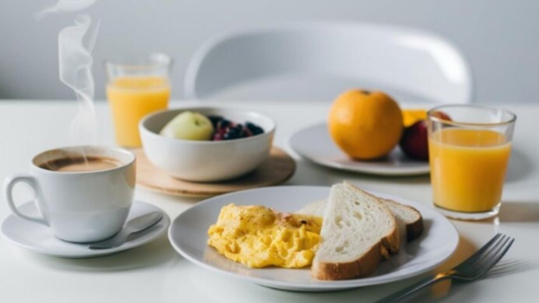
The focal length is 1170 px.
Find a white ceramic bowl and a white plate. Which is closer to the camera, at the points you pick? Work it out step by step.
White ceramic bowl: pixel (206, 150), depth ~ 123.6 cm
White plate: pixel (300, 280), depth ~ 98.9 cm
Depths: 98.9 < 123.6
Closer to the camera: white plate
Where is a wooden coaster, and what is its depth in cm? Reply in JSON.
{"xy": [190, 188], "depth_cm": 123.3}
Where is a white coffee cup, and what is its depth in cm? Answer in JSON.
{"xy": [79, 193], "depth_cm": 106.2}
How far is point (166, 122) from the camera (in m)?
1.362
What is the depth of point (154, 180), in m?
1.268
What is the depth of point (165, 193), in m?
1.234
